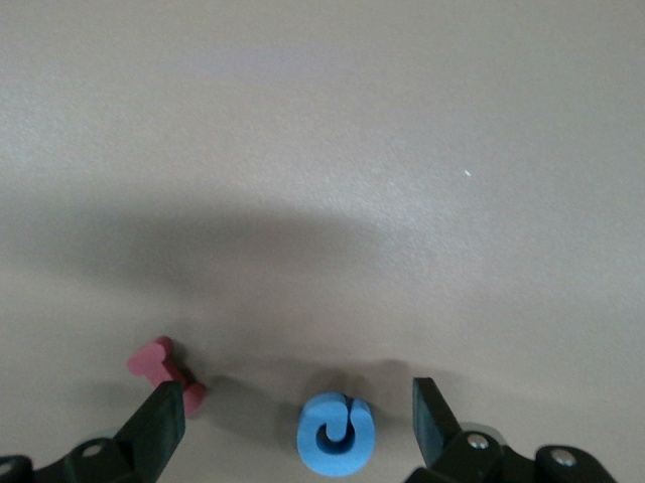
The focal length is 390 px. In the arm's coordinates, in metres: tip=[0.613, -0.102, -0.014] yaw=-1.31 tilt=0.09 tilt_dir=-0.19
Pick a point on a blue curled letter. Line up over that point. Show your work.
Blue curled letter: pixel (337, 432)
Where the gripper would land: (299, 384)
Gap right in the picture ≈ 0.015 m
Gap up in the picture ≈ -0.013 m
Picture right, in the arm's axes = (cos(yaw), sin(yaw)) = (cos(-1.31), sin(-1.31)) = (0.258, -0.966)
Picture up, in the arm's axes = (-sin(yaw), cos(yaw)) = (0.966, 0.258)
Move = gap right * picture right + gap up * picture up = 0.015 * (0.258, -0.966) + (-0.013) * (0.966, 0.258) = (-0.009, -0.018) m
New position = tip + move = (0.613, -0.102) + (-0.009, -0.018) = (0.604, -0.120) m
Length of the move = sqrt((-0.009)^2 + (-0.018)^2) = 0.02012 m
Lined up before the move (within 0.02 m)? 0.02012 >= 0.02, so no
